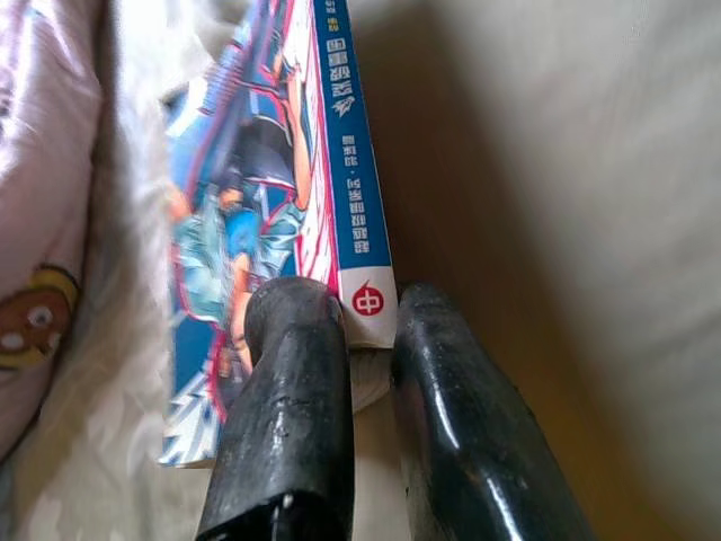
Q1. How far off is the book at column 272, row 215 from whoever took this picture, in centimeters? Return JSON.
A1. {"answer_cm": 16.5}

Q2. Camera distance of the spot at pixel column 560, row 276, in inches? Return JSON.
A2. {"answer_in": 4.3}

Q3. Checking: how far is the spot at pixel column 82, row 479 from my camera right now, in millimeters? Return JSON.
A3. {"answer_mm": 237}

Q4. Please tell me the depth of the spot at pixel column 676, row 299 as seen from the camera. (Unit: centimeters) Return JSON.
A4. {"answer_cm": 9.1}

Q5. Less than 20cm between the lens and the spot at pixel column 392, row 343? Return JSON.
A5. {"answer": true}

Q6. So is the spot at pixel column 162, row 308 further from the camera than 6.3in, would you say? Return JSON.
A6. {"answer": true}

